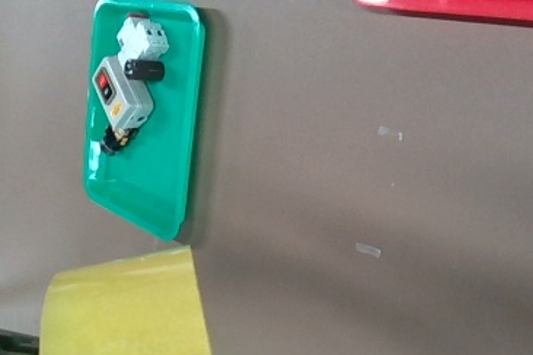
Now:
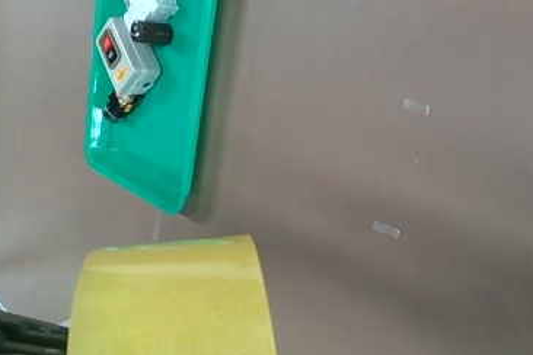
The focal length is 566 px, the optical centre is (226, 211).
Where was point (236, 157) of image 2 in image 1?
[227, 185]
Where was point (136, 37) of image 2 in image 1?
[129, 74]
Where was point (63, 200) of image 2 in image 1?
[64, 230]
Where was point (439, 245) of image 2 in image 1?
[417, 262]
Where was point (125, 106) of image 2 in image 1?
[121, 140]
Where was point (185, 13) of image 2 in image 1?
[175, 51]
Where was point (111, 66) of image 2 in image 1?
[107, 102]
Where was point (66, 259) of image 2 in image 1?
hidden
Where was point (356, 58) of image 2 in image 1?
[333, 90]
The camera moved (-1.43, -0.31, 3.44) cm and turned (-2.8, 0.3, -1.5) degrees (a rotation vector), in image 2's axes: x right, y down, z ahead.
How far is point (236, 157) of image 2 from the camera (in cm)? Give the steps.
In image 1: (227, 185)
Lens distortion: small
Corrected for the turn = (227, 185) rotated by (2.8, -0.3, 1.5) degrees = (225, 157)
Parallax in x = 225 − 236 = -11 px
Pixels from centre = 225 − 226 = -1 px
Depth = (focal length × move right − pixels from centre × move ahead) / parallax = (566 × (-1.43) − (-1) × 3.44) / (-11) = (-809.38 − (-3.44)) / (-11) = -805.94 / (-11) = 73.3 cm
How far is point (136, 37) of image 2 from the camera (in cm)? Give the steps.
In image 1: (129, 74)
Lens distortion: small
Corrected for the turn = (129, 74) rotated by (2.8, -0.3, 1.5) degrees = (129, 42)
Parallax in x = 129 − 136 = -7 px, too small to triangulate
Estimated depth ≈ 76.1 cm
